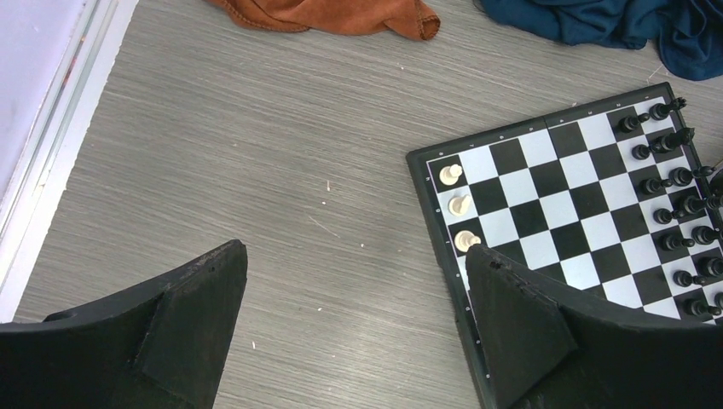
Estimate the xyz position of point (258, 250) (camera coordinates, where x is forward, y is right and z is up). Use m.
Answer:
(0.354, -0.098, -0.042)

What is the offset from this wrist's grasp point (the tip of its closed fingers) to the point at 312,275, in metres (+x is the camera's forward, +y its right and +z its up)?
(0.204, -0.044, -0.048)

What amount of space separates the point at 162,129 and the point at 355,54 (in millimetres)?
208

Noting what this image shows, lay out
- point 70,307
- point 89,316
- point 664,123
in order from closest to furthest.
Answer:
point 89,316
point 70,307
point 664,123

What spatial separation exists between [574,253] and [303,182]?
26.9 centimetres

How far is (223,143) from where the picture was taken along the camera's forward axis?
36.4 cm

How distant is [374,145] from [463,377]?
0.241 m

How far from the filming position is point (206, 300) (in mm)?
111

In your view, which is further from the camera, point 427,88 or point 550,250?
point 427,88

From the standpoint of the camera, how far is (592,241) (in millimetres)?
353

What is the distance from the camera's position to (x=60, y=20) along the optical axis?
1.295ft

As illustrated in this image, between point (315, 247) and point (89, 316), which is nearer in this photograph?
point (89, 316)

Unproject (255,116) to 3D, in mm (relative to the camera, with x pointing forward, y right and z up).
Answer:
(368, -106, 91)

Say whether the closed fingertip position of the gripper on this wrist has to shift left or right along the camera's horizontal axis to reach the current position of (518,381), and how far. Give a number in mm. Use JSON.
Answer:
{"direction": "right", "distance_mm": 45}

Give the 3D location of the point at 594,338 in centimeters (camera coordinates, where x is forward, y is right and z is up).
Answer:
(6.7, 4.3, -2.4)

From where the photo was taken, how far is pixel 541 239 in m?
0.351

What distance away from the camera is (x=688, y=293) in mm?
351

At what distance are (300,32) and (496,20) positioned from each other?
0.680 ft

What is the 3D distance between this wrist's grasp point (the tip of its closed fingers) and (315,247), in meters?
0.212

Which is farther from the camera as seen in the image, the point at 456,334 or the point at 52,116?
the point at 52,116

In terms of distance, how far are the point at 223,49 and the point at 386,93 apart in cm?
17.2

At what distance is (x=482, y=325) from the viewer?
128 millimetres

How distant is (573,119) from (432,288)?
219 millimetres

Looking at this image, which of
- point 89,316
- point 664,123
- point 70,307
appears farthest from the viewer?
point 664,123

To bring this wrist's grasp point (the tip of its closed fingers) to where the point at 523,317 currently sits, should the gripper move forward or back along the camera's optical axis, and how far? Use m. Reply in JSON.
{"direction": "back", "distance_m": 0.053}

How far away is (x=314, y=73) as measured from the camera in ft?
1.232

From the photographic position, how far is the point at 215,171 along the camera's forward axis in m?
0.360
